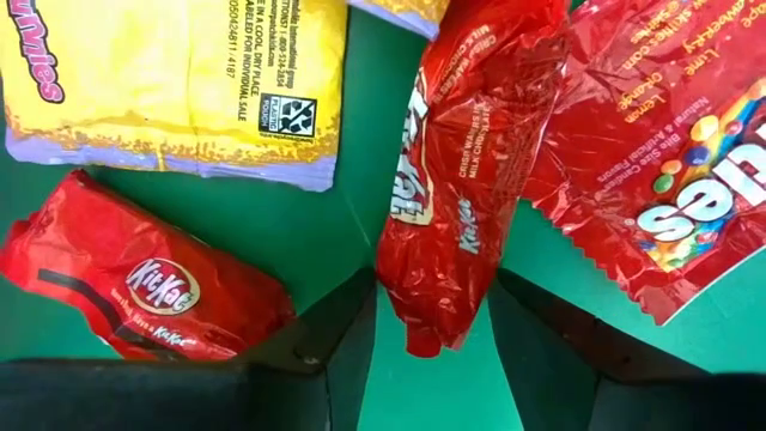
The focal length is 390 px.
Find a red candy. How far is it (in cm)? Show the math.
Location: (461, 180)
Edge pixels: (401, 147), (522, 189)
Size in the image = √((522 - 401)² + (189 - 147)²) = 128 px
True size ≈ 2.8 cm
Depth = focal length · true size / size in the image = 390 · 2.8 / 128 = 8.5 cm
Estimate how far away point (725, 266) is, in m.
0.096
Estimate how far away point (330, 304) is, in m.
0.080
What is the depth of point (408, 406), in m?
0.126
